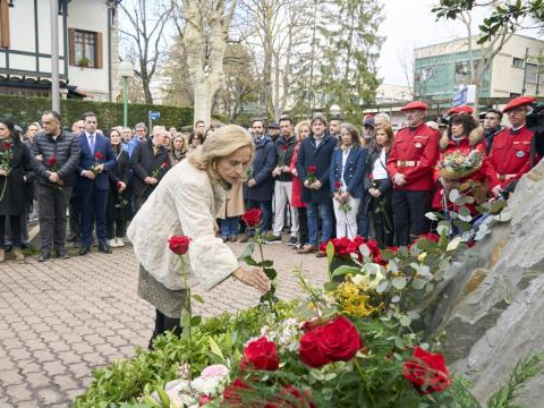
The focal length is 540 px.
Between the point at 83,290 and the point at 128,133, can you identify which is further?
the point at 128,133

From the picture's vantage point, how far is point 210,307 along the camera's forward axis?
5.69 m

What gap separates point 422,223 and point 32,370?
4.98 m

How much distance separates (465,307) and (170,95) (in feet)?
146

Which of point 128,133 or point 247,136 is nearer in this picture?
point 247,136

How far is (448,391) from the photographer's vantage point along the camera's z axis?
4.81ft

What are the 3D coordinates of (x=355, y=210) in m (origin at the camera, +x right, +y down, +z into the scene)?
(1.25, 0.09, 8.23)

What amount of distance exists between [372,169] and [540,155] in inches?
104

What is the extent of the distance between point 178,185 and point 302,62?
36.4 metres

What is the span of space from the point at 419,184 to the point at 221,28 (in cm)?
1251

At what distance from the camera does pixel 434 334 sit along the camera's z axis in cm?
244

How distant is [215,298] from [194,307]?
511 millimetres

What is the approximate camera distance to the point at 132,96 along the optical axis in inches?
1713

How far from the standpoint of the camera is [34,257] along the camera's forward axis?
8.14 meters

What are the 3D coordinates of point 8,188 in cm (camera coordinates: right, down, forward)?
(-384, -22, 769)

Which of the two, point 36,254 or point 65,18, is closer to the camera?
point 36,254

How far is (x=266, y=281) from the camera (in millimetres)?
2436

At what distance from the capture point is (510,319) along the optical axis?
84.2 inches

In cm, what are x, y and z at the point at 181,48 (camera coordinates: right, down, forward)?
(-667, -1153, 3974)

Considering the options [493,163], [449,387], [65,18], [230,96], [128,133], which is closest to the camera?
[449,387]

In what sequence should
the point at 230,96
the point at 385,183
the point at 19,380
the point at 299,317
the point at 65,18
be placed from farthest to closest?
the point at 230,96 > the point at 65,18 > the point at 385,183 > the point at 19,380 > the point at 299,317

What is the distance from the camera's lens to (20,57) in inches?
910

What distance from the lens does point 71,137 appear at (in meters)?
8.05
